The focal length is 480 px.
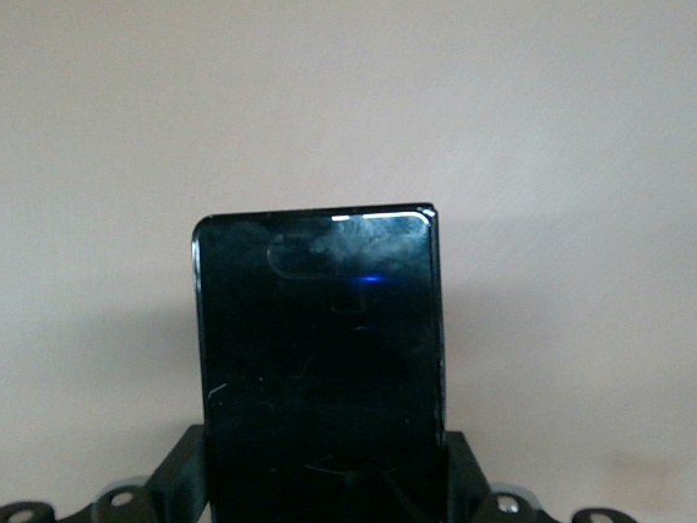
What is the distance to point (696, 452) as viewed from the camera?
7.53 inches

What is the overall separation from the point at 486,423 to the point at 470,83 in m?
0.14

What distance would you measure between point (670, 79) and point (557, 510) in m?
0.19

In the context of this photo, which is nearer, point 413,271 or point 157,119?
point 413,271

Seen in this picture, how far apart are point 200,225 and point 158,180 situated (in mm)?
89

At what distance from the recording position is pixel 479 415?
0.20 meters

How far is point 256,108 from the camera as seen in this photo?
205 millimetres

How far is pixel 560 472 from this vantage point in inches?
7.71

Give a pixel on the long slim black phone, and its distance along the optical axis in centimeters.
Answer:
(316, 369), 13.3 centimeters

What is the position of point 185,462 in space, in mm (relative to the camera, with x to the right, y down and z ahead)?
(-45, 56, 131)

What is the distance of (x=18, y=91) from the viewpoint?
0.21 meters

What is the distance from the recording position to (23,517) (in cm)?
10.3

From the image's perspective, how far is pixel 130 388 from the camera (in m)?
0.21

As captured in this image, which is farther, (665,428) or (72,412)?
(72,412)

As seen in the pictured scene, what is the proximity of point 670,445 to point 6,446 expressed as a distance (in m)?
0.29

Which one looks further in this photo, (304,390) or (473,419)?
(473,419)

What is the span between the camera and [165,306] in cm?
20.9

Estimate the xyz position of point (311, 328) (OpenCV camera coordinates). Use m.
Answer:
(-0.010, 0.019, 0.133)
